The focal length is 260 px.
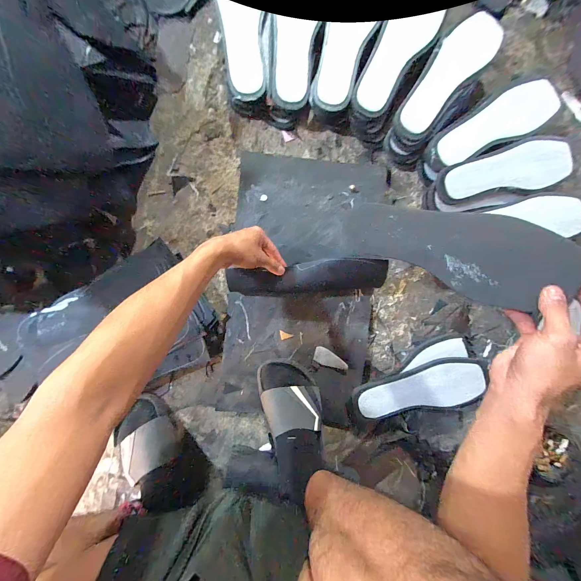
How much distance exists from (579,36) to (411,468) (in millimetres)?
937

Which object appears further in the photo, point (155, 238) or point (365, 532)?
point (155, 238)

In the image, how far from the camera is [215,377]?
517 mm

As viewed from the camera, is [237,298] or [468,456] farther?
[237,298]

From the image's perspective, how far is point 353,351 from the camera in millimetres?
529

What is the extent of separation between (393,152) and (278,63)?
10.50 inches

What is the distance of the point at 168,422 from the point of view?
0.505 m

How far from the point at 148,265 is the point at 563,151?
78.9cm

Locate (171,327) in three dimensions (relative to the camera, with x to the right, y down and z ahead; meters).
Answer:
(-0.132, 0.041, 0.290)

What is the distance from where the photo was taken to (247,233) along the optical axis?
0.409 meters

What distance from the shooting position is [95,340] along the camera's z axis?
0.778ft

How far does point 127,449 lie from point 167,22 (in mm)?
789

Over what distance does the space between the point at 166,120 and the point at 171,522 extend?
65.9 cm

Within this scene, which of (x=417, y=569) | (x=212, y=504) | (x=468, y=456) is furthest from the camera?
(x=212, y=504)

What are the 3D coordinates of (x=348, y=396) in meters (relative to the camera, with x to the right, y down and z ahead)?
(0.116, 0.211, 0.525)

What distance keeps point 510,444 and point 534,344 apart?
103mm

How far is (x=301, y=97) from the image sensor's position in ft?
1.586

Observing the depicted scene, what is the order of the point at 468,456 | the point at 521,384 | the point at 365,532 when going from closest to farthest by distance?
1. the point at 365,532
2. the point at 521,384
3. the point at 468,456

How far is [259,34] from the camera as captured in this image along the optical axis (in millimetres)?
472

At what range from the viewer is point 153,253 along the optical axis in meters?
0.519

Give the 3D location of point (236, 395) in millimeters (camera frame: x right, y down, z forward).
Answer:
(-107, 207, 517)

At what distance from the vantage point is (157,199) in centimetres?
52.2
